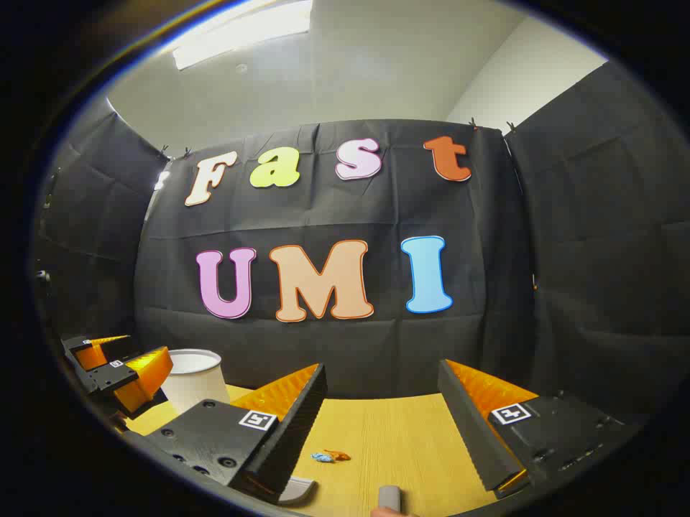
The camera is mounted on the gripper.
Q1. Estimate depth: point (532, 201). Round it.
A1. 24 in

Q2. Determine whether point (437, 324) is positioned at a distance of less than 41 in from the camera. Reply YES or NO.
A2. YES

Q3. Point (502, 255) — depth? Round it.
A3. 26 in

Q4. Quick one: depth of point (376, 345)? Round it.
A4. 26 in

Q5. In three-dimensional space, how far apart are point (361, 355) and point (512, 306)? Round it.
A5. 22 in

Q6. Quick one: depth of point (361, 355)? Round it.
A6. 26 in

